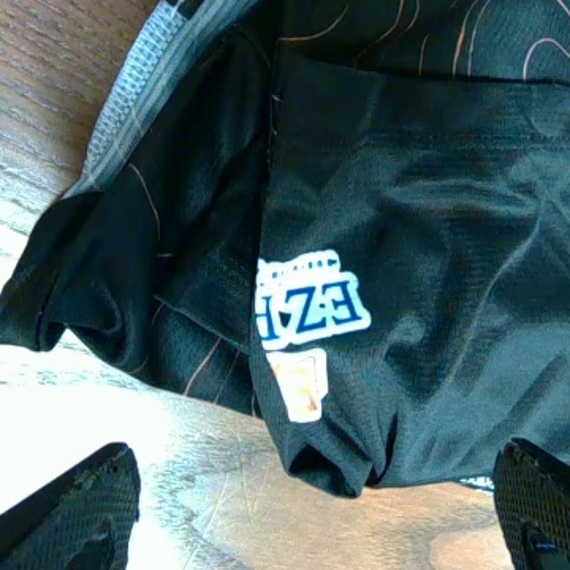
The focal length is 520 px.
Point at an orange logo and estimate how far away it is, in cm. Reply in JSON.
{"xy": [301, 385], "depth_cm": 13.3}
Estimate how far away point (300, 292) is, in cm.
13.0
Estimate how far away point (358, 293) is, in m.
0.14
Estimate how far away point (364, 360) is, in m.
0.13
